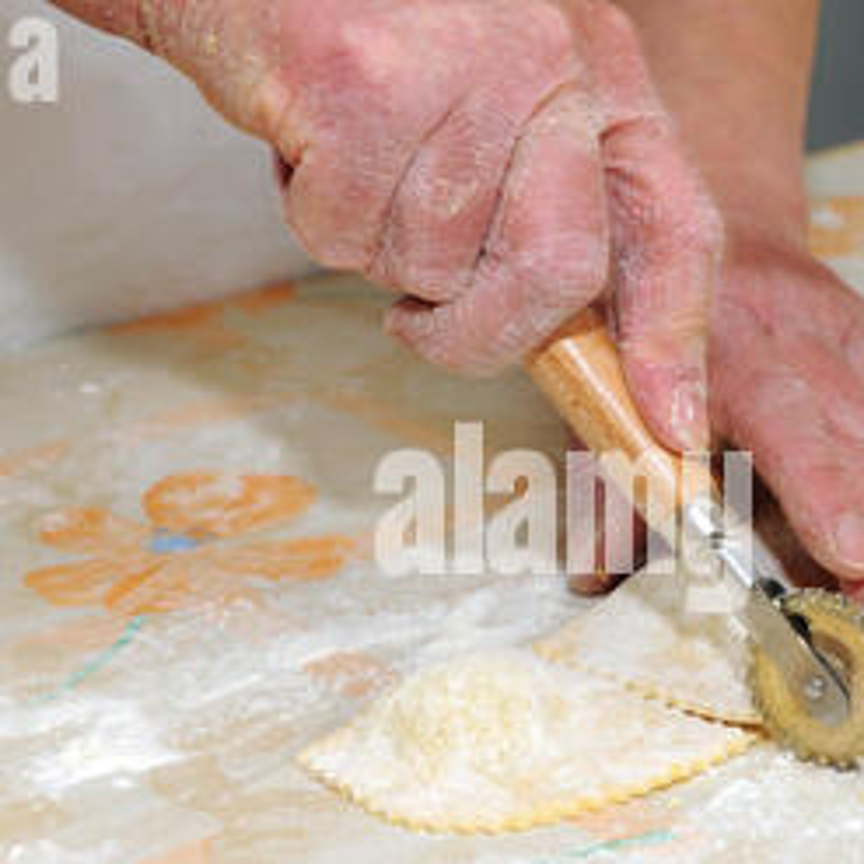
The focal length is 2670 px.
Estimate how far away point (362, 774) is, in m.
0.53
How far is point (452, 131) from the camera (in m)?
0.52
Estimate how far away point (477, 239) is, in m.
0.54
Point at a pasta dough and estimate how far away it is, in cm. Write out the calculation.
Location: (512, 746)
Endpoints: (302, 757), (750, 736)
Size in pixels = sqrt((750 - 302)**2 + (757 - 736)**2) = 448 px
Physical size ~ 9.0 cm
Distance from the camera = focal length * physical size / size in pixels = 2670 * 9.0 / 448 = 53.6 cm
